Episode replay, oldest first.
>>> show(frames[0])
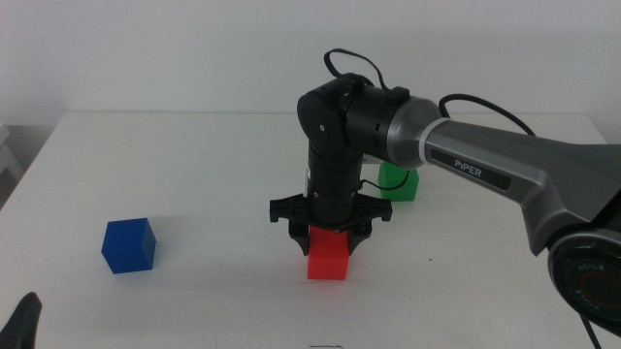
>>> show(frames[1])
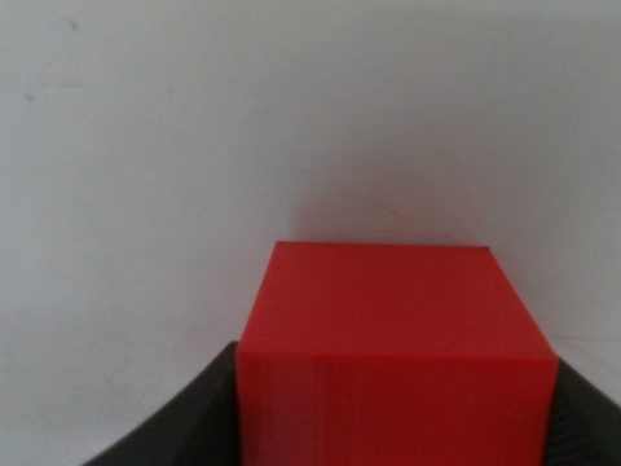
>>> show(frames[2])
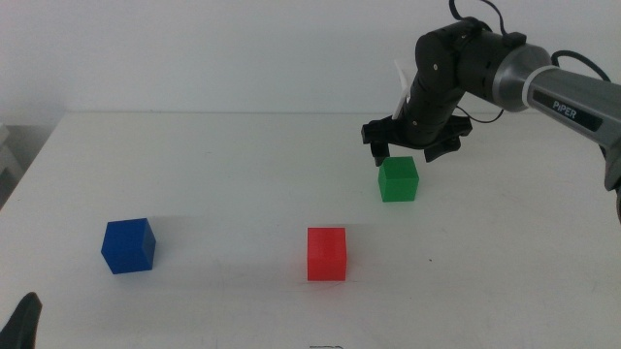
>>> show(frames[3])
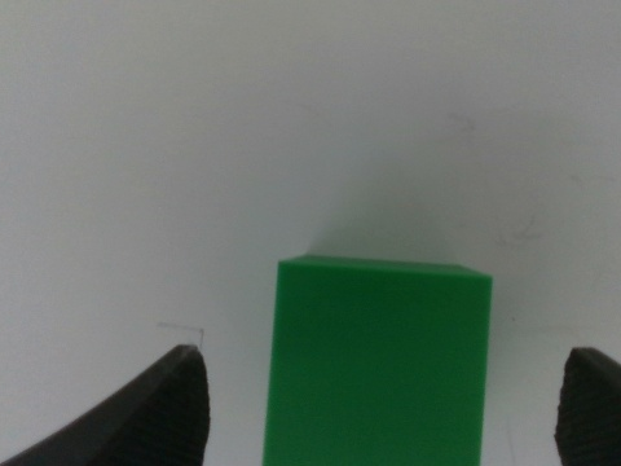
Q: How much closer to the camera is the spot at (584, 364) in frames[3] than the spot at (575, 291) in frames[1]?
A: 3.1cm
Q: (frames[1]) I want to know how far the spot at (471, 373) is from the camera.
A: 8.7cm
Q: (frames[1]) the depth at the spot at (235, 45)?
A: 13.3cm
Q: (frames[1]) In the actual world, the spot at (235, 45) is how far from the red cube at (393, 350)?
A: 8.0cm
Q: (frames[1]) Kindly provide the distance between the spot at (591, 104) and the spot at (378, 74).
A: 4.8cm
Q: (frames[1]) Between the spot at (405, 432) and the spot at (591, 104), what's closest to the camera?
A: the spot at (405, 432)
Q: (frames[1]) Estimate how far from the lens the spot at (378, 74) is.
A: 13.1cm
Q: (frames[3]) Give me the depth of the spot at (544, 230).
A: 17.5cm
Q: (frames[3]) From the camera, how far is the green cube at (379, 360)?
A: 13.1cm
